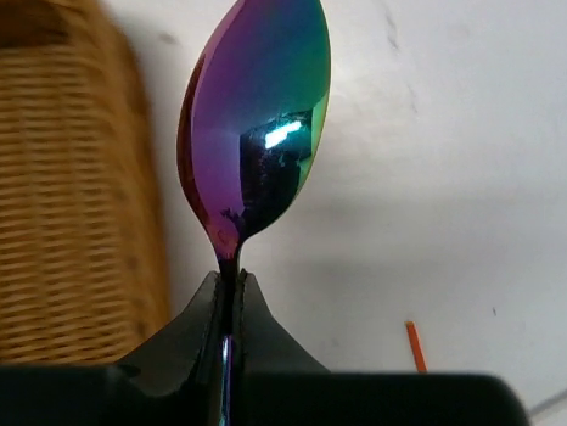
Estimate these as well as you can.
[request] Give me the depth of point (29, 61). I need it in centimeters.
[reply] 24.1 centimetres.
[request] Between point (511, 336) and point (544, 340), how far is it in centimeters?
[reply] 1.6 centimetres.
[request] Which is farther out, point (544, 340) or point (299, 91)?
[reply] Point (544, 340).
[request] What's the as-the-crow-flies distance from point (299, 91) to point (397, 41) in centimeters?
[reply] 14.4 centimetres.
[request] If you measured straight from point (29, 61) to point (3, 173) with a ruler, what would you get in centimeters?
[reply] 6.1 centimetres.
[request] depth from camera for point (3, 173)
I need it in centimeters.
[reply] 24.7 centimetres.
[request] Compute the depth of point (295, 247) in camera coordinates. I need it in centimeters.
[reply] 24.9 centimetres.
